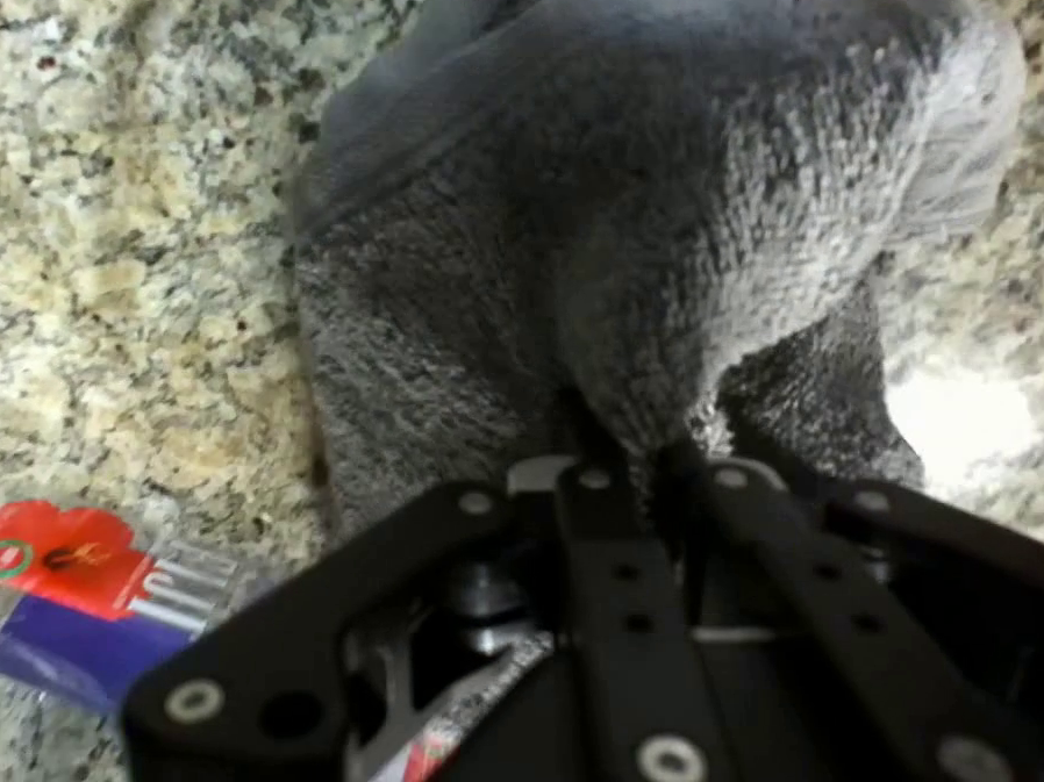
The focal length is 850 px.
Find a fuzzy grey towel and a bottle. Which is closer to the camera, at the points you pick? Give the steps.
Fuzzy grey towel: at (633, 156), depth ≈ 15.2 cm
Bottle: at (65, 597), depth ≈ 30.3 cm
Depths: 15.2 < 30.3
Closer: fuzzy grey towel
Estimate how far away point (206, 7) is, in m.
0.253
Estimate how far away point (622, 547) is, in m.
0.103
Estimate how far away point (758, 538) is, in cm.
11.2
